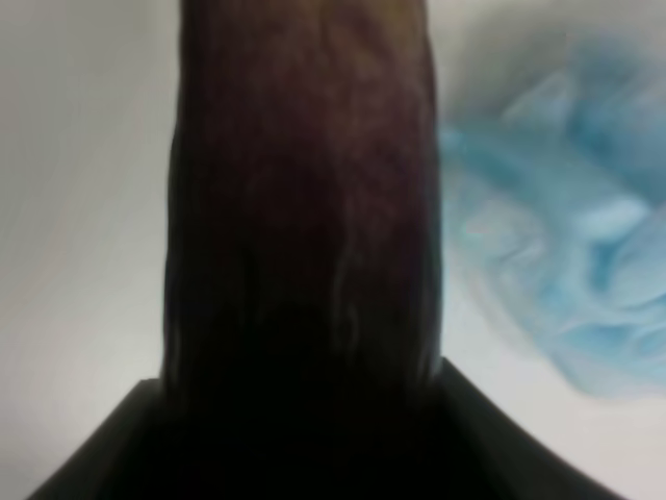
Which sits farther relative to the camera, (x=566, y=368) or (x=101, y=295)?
(x=101, y=295)

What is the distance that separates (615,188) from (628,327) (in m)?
0.046

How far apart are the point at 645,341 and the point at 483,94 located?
124mm

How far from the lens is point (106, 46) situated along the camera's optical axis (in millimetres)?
241

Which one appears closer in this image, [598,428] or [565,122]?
[565,122]

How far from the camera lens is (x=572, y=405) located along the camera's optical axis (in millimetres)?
343

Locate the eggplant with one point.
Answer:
(302, 207)

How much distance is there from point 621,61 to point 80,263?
222 millimetres

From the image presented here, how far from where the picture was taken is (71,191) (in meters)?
0.252

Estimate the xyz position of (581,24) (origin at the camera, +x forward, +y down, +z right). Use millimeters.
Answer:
(279, -103, 104)

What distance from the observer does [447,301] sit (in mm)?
307

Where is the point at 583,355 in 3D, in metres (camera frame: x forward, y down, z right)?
(0.222, 0.032, 0.084)

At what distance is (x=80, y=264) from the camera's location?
0.855 feet

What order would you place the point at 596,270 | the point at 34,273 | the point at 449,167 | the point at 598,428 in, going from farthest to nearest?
the point at 598,428
the point at 34,273
the point at 449,167
the point at 596,270

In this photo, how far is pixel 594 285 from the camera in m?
0.203

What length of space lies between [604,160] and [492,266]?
4.9 cm

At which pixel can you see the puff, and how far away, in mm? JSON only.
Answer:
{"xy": [583, 250], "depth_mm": 201}

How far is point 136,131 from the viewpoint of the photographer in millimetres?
252

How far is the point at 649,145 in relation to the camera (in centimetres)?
20.3
